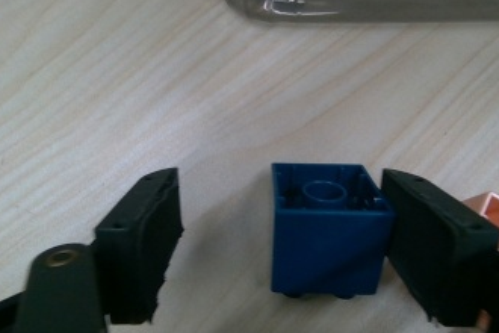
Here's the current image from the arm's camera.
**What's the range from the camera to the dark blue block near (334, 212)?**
around 3.1 inches

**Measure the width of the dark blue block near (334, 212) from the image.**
around 1.1 inches

